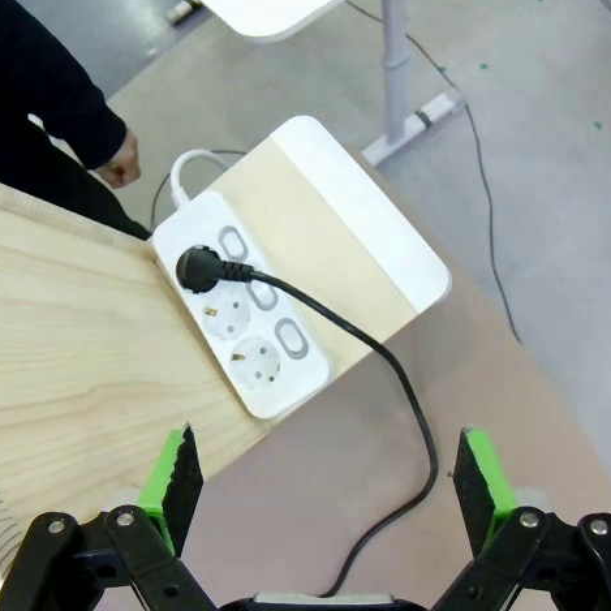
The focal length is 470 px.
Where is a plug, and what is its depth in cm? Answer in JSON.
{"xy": [199, 269], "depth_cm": 33.9}
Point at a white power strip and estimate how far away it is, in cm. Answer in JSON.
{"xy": [270, 357], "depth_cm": 34.2}
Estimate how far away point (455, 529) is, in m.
0.39
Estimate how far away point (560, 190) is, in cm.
122.6
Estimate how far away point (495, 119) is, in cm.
128.5
